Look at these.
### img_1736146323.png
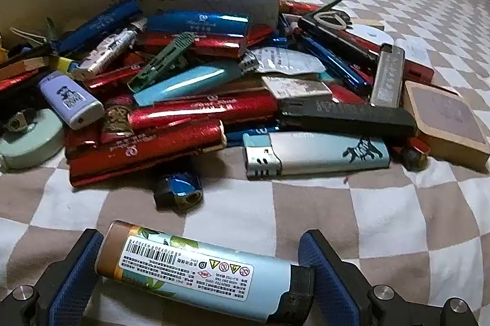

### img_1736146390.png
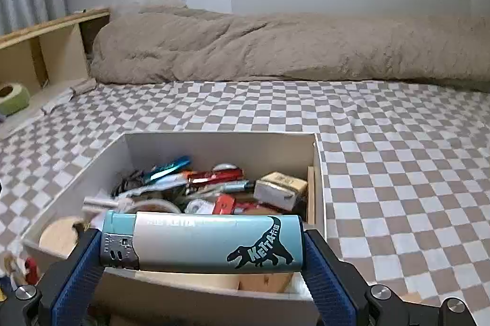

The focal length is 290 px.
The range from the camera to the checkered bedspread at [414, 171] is 44.7 centimeters.
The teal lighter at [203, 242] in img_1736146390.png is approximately 2.2 centimeters in width.
